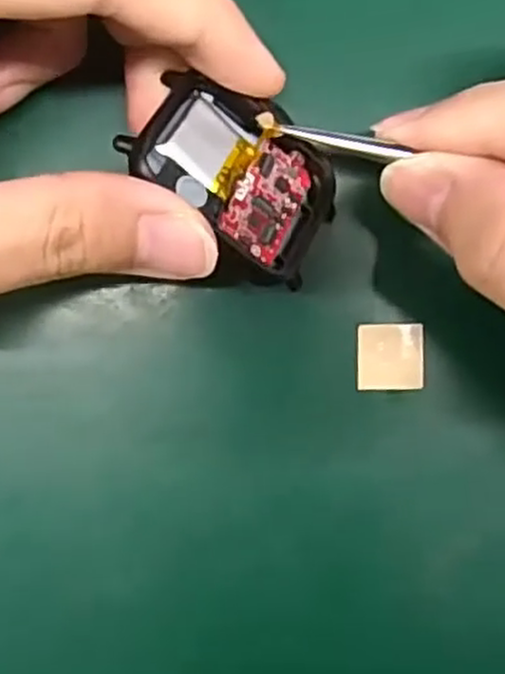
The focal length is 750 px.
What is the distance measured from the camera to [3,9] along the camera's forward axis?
0.122 metres

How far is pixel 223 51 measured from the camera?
0.151m

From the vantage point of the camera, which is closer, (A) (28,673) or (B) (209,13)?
(B) (209,13)

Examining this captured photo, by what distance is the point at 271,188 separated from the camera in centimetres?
16.7

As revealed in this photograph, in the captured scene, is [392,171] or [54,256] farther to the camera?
[392,171]

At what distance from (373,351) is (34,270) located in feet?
0.273

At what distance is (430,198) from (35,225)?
79 millimetres

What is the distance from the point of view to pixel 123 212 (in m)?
0.140

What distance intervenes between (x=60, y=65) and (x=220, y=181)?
47 mm

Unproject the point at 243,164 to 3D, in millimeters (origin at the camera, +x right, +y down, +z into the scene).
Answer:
(-2, -38, 164)

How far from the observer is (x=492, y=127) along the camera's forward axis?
5.65 inches

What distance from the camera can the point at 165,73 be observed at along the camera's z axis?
16.2 centimetres

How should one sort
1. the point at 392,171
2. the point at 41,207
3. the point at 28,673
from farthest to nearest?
the point at 28,673
the point at 392,171
the point at 41,207

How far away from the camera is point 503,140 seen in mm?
143

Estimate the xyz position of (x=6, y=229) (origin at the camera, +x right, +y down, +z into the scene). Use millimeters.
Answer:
(-45, -20, 132)

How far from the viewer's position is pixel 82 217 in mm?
137

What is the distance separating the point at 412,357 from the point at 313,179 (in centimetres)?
4.8

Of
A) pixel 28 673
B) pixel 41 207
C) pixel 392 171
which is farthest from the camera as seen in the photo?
pixel 28 673

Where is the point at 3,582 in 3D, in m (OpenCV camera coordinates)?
(-0.062, 0.061, 0.182)

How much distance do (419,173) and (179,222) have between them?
5.1 centimetres

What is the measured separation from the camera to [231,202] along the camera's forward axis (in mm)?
160

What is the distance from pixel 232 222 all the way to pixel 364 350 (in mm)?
47
